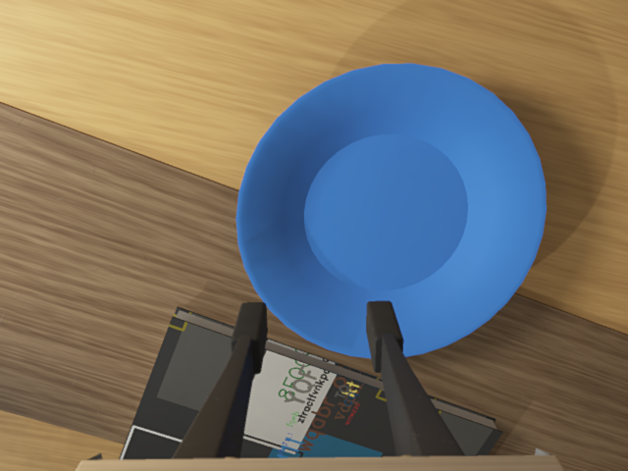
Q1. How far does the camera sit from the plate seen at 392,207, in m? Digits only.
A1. 0.283

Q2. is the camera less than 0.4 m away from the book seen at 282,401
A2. yes

